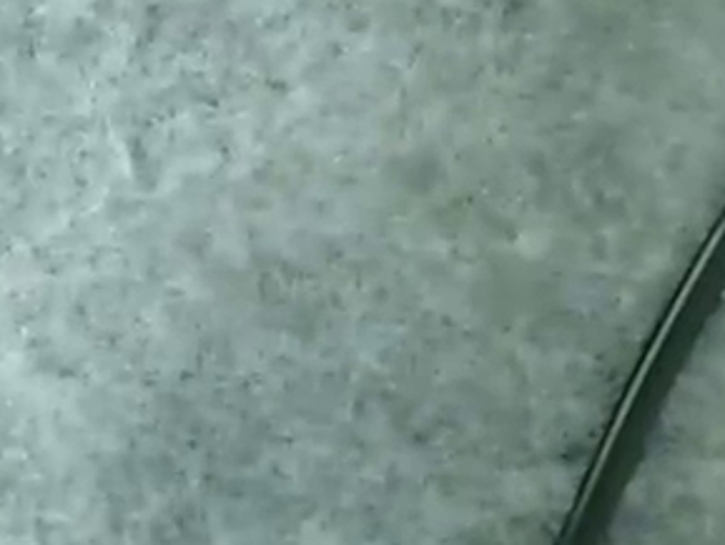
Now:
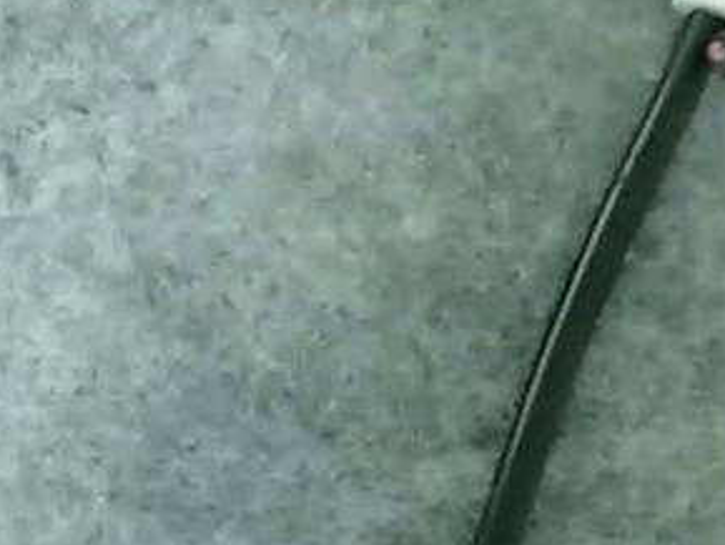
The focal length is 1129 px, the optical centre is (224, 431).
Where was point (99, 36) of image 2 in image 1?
[234, 32]
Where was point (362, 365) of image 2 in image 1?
[460, 374]
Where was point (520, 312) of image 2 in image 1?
[617, 337]
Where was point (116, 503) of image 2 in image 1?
[210, 487]
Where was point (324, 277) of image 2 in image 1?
[432, 286]
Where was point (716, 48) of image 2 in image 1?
out of view
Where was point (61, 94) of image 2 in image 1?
[193, 85]
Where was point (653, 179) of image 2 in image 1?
out of view
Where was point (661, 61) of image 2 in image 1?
out of view
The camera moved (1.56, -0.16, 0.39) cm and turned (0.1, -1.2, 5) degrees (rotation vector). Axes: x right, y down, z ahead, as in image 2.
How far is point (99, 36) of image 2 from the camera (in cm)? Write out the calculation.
In image 1: (234, 32)
Lens distortion: small
Corrected for the turn = (234, 32) rotated by (-0.1, 1.2, -5) degrees = (223, 34)
Shift in x = 223 - 99 = 124 px
Pixels from centre = 223 - 224 = -1 px
Depth = (focal length * move right - pixels from centre * move ahead) / shift = (1129 * 1.56 - (-1) * 0.39) / 124 = (1761.24 - (-0.39)) / 124 = 1761.63 / 124 = 14.2 cm
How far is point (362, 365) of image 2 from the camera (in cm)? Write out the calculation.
In image 1: (460, 374)
Lens distortion: small
Corrected for the turn = (460, 374) rotated by (-0.1, 1.2, -5) degrees = (479, 354)
Shift in x = 479 - 362 = 117 px
Pixels from centre = 479 - 224 = 255 px
Depth = (focal length * move right - pixels from centre * move ahead) / shift = (1129 * 1.56 - 255 * 0.39) / 117 = (1761.24 - 99.45) / 117 = 1661.79 / 117 = 14.2 cm
